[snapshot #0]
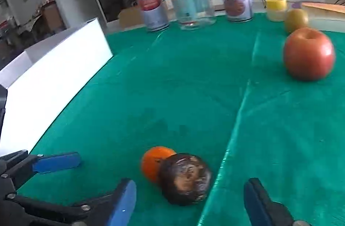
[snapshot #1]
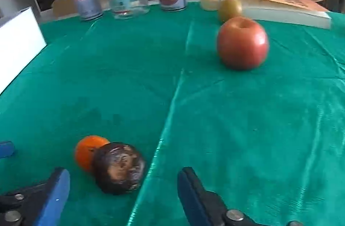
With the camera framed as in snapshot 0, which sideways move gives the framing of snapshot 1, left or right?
right
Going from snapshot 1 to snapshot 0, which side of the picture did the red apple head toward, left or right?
right
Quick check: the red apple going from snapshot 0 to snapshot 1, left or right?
left
